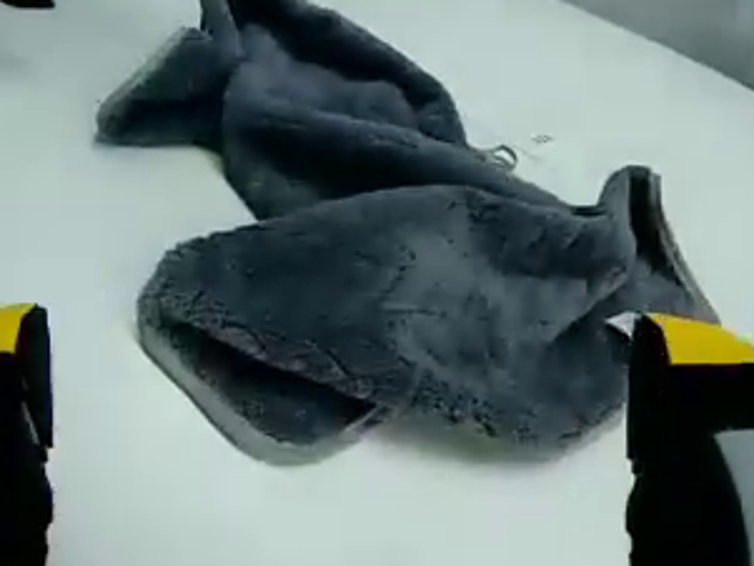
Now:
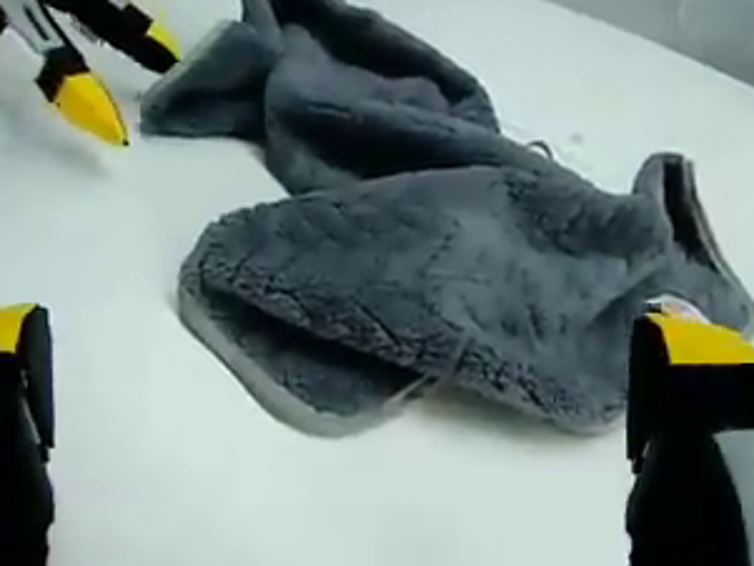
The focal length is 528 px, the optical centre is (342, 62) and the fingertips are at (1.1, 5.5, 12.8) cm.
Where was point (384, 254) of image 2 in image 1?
[339, 287]
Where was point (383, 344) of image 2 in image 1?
[339, 379]
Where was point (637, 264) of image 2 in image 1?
[598, 284]
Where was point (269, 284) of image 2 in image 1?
[225, 318]
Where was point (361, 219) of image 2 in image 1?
[317, 249]
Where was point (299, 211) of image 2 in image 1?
[254, 241]
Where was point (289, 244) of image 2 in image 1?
[244, 277]
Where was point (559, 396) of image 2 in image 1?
[515, 427]
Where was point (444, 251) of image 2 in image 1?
[400, 283]
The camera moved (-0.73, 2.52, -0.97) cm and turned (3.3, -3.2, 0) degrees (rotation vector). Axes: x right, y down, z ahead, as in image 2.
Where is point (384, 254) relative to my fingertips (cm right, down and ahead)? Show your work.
Match in image 1: (339, 287)
Lens distortion: too large to triangulate
Estimated depth: about 20.8 cm
Right of the camera: about 1.7 cm
Down from the camera: about 8.0 cm
From the fingertips = (right, down, depth) - fingertips = (1.7, 8.0, 20.8) - (1.1, 5.5, 12.8) = (0.6, 2.5, 8.0) cm
Would the fingertips close on that exact spot? no
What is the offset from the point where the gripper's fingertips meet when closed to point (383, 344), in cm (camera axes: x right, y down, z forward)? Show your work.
Match in image 1: (339, 379)
Lens distortion: too large to triangulate
Estimated depth: about 17.8 cm
Right of the camera: about 1.6 cm
Down from the camera: about 10.6 cm
From the fingertips = (right, down, depth) - fingertips = (1.6, 10.6, 17.8) - (1.1, 5.5, 12.8) = (0.5, 5.1, 5.0) cm
Would the fingertips close on that exact spot? no
